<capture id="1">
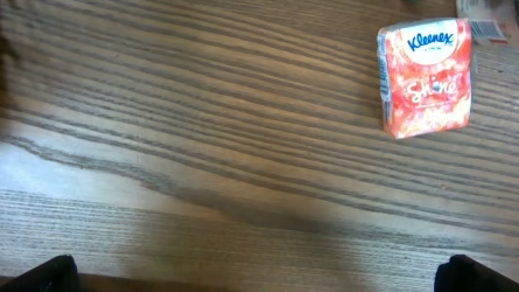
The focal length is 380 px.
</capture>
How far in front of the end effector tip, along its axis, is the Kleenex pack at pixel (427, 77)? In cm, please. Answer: approximately 16.6cm
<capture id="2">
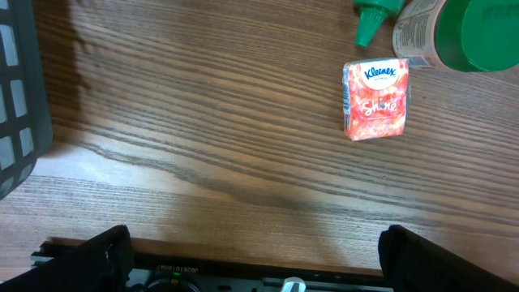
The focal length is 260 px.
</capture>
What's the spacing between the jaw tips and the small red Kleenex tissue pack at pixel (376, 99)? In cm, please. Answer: approximately 19.9cm
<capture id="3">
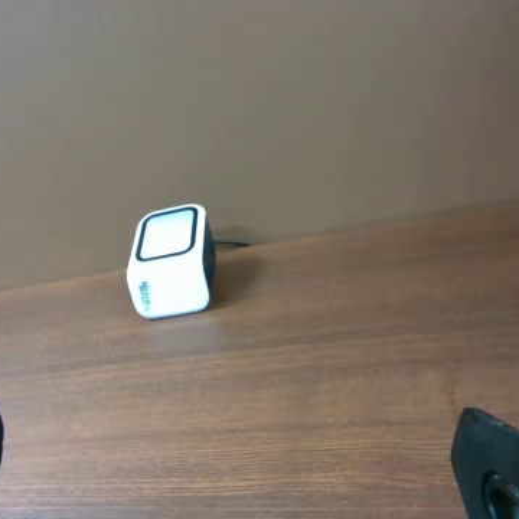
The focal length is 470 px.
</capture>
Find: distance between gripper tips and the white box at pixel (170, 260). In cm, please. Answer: approximately 41.9cm
